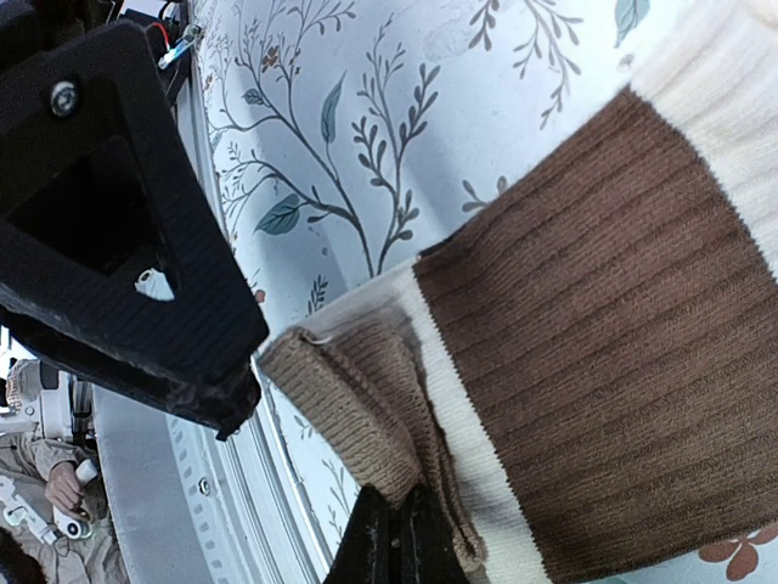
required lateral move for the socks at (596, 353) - Right
